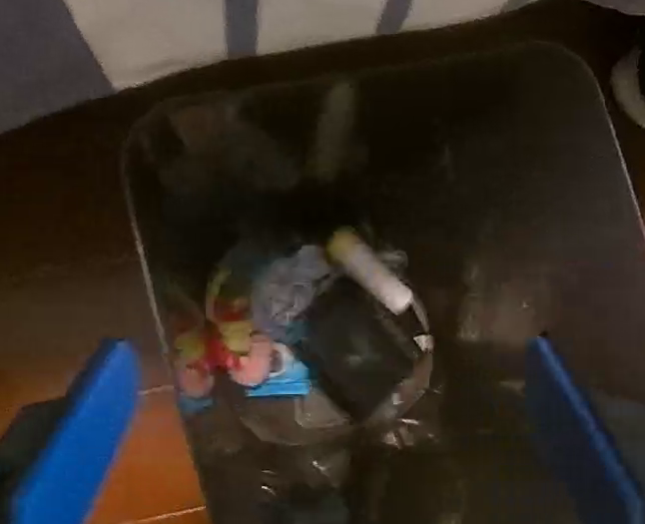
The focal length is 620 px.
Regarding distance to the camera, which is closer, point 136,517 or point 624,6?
point 624,6

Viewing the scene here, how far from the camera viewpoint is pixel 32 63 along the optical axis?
0.534 feet

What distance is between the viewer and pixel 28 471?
7.6 cm

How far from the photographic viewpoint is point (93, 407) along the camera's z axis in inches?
3.68

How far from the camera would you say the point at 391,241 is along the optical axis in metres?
0.416

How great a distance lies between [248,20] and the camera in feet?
0.589

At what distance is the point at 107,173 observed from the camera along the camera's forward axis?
0.404m

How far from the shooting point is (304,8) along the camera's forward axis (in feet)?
0.590

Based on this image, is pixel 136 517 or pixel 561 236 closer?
pixel 561 236

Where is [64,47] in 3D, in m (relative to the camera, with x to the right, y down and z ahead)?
(-0.076, -0.060, 0.160)

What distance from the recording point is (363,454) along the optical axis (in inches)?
15.79

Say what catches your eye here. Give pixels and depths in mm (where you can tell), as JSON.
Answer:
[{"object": "dark translucent trash bin", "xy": [622, 198], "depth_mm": 250}, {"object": "frayed white-blue rope knot", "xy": [291, 285]}, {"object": "white tube", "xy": [372, 272], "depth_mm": 397}]

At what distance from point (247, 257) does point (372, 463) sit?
16.1cm

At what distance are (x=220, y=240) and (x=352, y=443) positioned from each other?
161 millimetres

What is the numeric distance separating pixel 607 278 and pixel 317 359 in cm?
19.2

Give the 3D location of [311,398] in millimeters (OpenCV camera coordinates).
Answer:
(-8, 89, 395)

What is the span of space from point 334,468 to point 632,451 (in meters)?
0.334

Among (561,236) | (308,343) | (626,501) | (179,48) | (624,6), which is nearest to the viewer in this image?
(626,501)
